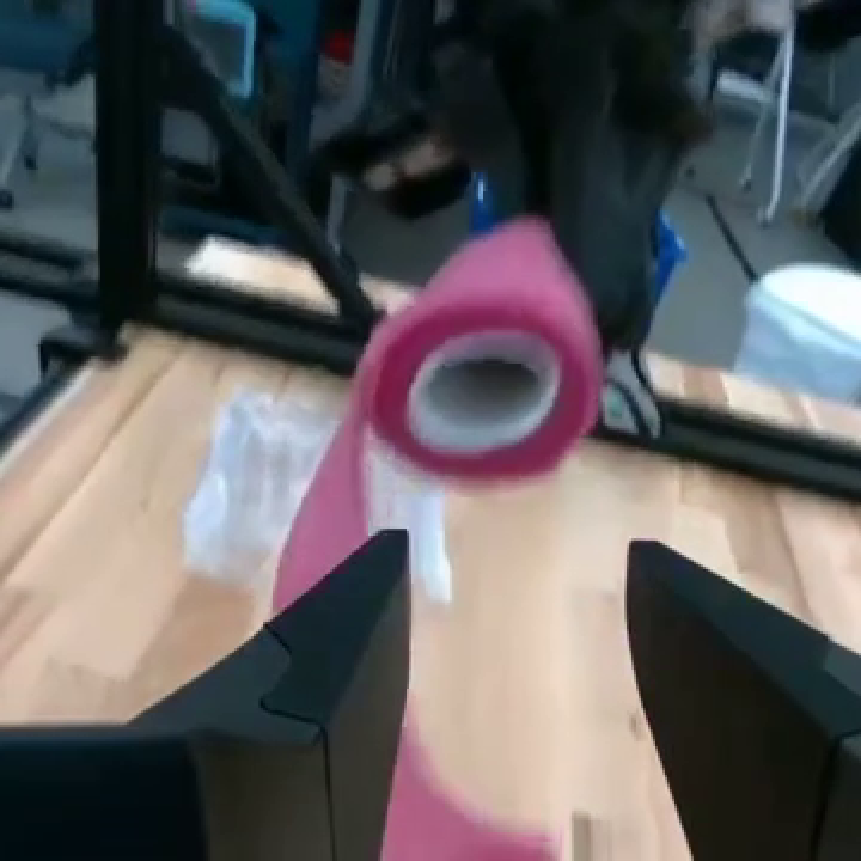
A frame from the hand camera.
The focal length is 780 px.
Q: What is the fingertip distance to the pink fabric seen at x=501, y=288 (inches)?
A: 1.8
